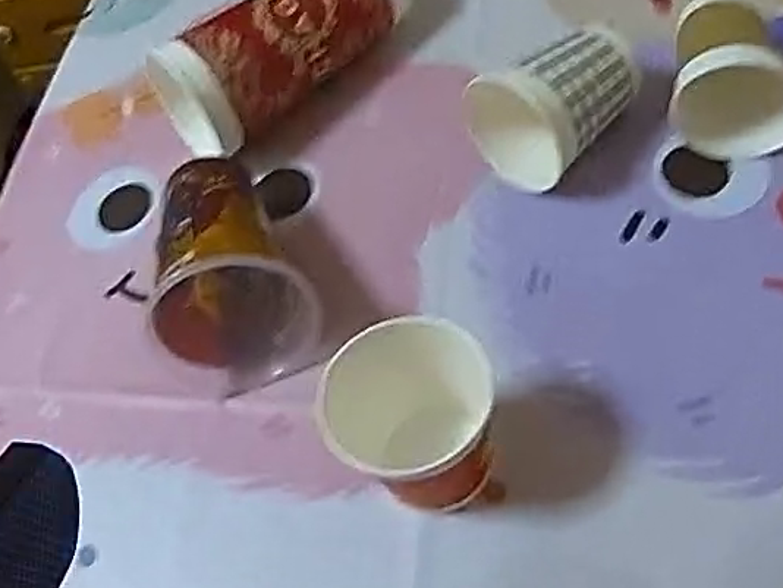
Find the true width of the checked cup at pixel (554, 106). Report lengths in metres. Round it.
0.07 m

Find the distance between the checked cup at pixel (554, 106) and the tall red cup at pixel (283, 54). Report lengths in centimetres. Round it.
19 cm

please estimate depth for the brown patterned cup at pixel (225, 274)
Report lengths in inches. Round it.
18 in

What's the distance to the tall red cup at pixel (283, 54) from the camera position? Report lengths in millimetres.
574 mm

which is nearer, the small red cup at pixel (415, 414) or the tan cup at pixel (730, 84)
The small red cup

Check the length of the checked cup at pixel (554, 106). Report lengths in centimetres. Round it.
11 cm

